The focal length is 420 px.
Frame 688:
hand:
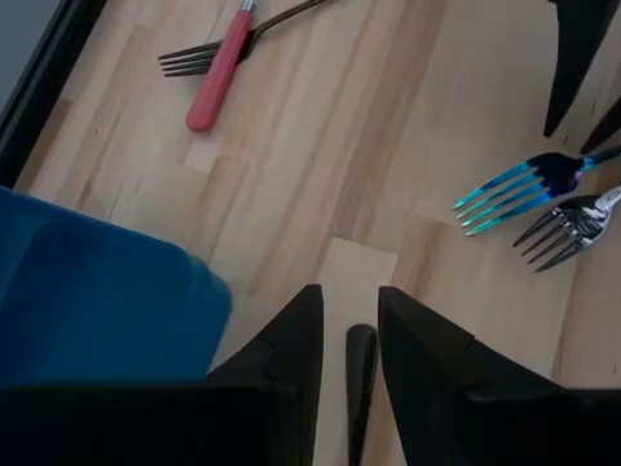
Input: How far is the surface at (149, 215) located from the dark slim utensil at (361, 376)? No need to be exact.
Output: About 0.18 m.
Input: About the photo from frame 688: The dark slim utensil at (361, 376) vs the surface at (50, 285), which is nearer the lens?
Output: The dark slim utensil at (361, 376).
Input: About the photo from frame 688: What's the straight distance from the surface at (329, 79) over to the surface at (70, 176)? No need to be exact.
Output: About 0.20 m.
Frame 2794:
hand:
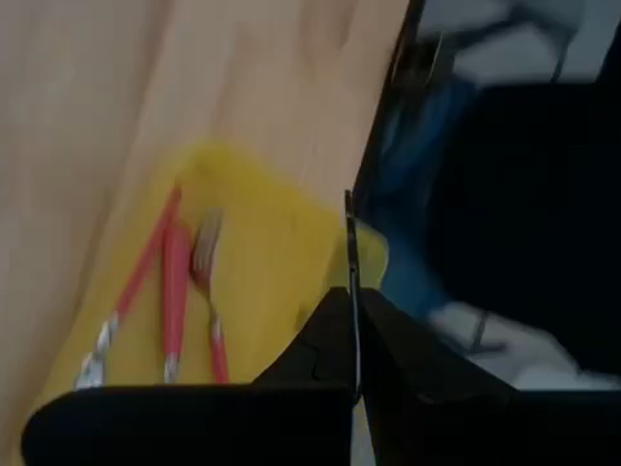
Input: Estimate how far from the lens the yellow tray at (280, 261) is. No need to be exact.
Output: About 0.37 m.
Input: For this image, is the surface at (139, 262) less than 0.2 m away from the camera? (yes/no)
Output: No.
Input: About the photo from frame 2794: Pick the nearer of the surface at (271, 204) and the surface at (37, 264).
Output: The surface at (37, 264).
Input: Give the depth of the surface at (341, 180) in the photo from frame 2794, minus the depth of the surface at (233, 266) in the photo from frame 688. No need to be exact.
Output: 0.13 m.
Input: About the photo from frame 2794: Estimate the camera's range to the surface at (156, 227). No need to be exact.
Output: About 0.30 m.
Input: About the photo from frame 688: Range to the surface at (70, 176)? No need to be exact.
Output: About 0.32 m.
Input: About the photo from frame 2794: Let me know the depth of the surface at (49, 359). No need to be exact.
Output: About 0.27 m.
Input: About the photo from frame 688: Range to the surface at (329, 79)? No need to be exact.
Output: About 0.29 m.
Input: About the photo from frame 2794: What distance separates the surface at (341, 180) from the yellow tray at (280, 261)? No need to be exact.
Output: About 0.10 m.
